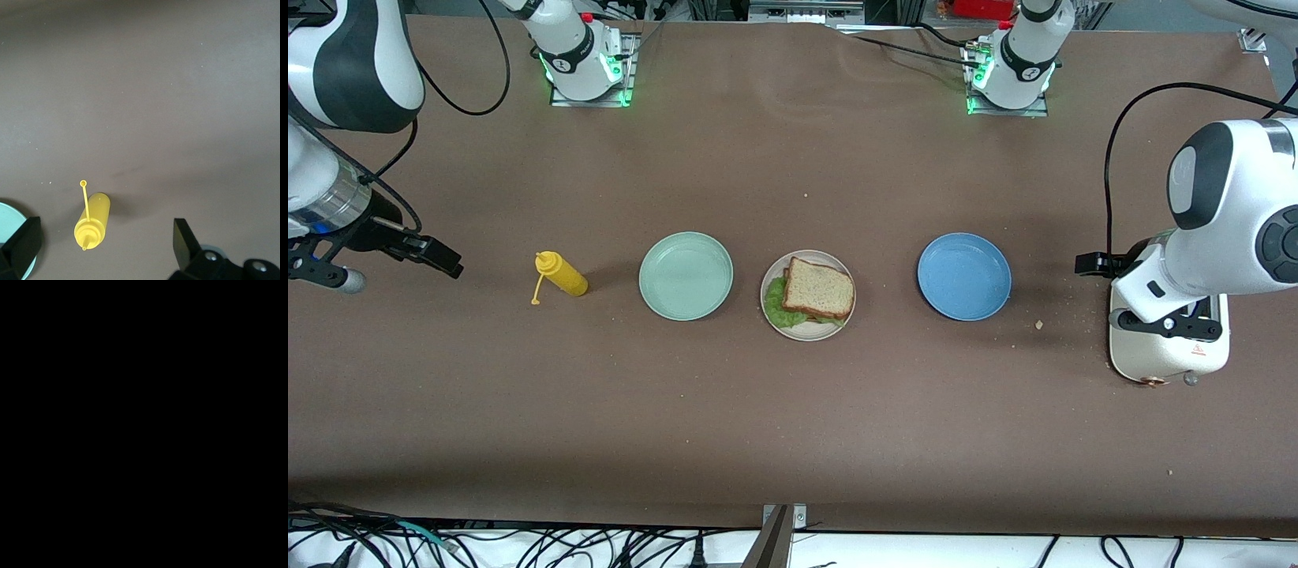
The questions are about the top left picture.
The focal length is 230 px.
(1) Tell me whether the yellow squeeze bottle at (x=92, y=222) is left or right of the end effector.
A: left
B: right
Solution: A
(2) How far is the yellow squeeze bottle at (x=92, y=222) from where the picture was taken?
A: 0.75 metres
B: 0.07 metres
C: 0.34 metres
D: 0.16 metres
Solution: C
